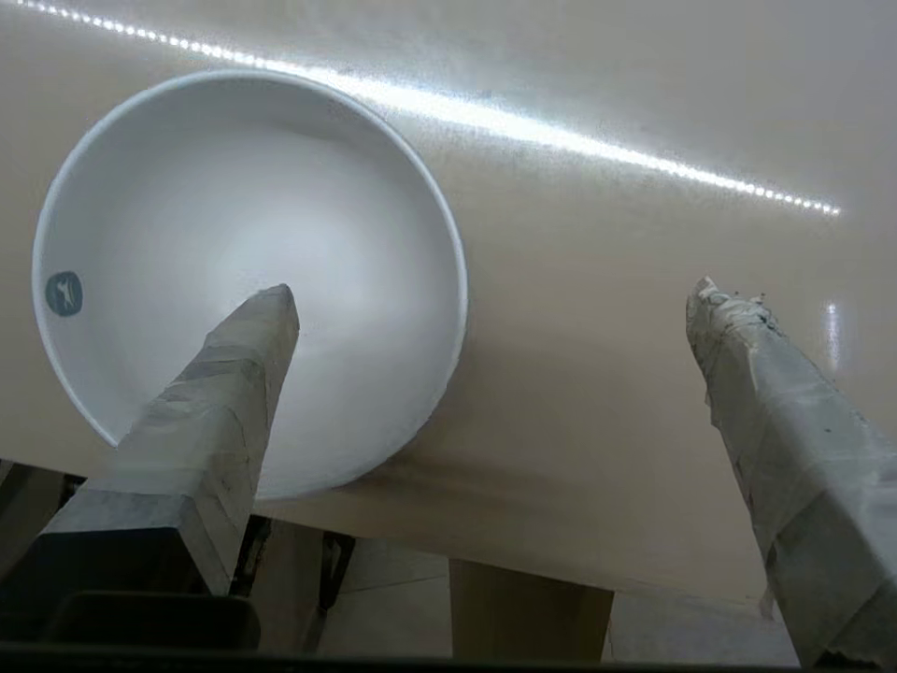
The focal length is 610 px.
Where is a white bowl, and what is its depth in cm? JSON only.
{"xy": [241, 185], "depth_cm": 19.9}
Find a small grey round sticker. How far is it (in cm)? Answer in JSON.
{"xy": [62, 293], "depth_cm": 16.5}
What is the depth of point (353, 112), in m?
0.159
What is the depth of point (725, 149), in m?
0.219
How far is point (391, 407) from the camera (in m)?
0.188
